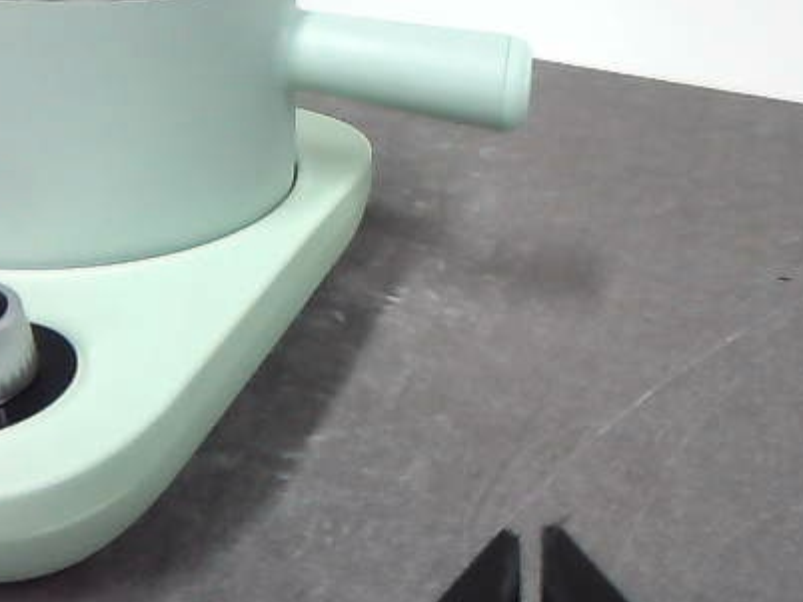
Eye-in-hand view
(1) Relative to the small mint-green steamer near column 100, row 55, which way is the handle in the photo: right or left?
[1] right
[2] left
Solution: [1]
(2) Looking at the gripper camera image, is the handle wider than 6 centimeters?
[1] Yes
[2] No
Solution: [2]
